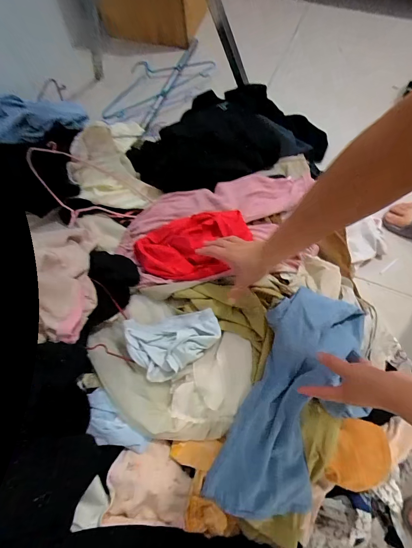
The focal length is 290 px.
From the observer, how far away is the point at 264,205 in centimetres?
68.8

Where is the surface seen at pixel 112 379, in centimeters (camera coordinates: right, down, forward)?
(-18.5, 20.9, 57.5)

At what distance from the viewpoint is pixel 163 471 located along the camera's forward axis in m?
0.513

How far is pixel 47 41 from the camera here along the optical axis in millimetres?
986

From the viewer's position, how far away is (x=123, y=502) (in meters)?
0.483

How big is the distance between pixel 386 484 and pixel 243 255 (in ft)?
1.784

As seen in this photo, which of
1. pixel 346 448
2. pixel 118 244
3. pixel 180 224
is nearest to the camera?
pixel 346 448

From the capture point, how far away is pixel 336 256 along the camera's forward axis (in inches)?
28.30

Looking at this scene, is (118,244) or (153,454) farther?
(118,244)

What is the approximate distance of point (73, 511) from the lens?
47.7cm

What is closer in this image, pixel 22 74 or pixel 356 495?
pixel 356 495

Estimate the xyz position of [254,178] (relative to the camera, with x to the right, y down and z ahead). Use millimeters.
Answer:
(116, -228, 696)

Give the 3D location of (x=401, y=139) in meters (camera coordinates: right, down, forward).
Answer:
(0.182, -0.125, 0.270)

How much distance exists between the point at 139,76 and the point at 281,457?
1.274 m

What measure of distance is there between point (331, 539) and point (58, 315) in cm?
68.0

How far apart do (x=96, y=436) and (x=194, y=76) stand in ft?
3.945

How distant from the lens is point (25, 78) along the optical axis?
3.553ft

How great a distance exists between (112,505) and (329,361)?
43.1 cm

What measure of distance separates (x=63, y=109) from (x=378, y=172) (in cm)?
105.3

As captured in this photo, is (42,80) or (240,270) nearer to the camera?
(240,270)

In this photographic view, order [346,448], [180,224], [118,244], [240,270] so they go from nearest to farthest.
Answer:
[240,270], [346,448], [180,224], [118,244]

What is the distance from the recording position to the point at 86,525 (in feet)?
1.528

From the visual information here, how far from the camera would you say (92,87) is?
1.103 m
